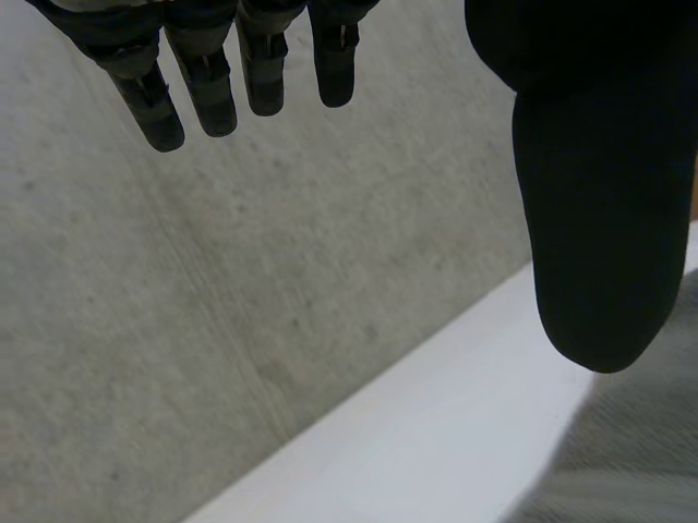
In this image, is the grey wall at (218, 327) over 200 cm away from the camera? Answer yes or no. no
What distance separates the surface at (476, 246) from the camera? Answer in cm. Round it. Looks like 89 cm.
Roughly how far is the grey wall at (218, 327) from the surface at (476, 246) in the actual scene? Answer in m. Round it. The distance is about 0.54 m.
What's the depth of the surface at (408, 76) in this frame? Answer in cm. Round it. 90 cm.
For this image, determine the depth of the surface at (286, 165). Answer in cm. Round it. 73 cm from the camera.
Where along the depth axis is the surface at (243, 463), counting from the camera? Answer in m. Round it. I'd say 0.61 m.
